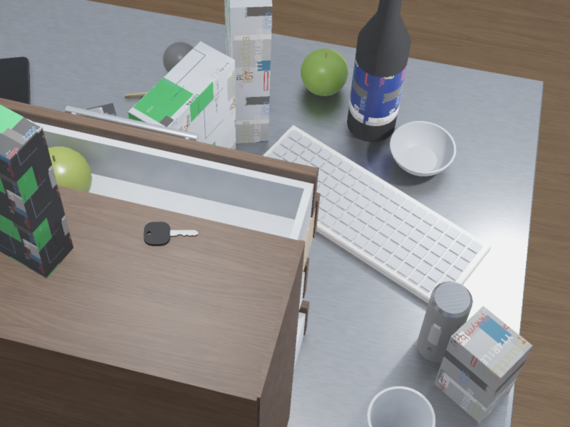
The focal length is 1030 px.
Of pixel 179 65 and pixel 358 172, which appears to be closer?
pixel 179 65

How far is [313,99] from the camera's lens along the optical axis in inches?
64.80

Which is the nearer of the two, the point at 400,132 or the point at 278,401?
the point at 278,401

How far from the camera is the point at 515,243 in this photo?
1.505 m

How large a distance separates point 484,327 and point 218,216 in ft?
1.257

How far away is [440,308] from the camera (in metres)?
1.286

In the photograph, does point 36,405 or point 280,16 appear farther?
point 280,16

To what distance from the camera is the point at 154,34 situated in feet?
5.626

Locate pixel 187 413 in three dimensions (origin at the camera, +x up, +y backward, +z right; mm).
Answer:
(-185, -958, -90)

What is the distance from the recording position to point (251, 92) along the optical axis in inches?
58.84

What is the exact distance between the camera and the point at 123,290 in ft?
3.130

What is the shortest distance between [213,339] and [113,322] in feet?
0.302

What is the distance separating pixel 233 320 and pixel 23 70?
0.866 meters

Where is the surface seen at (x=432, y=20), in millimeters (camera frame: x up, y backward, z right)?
(506, -2712, 388)

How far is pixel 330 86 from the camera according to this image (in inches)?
63.29

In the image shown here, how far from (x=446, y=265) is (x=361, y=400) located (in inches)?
9.31

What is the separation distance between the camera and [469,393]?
1315mm
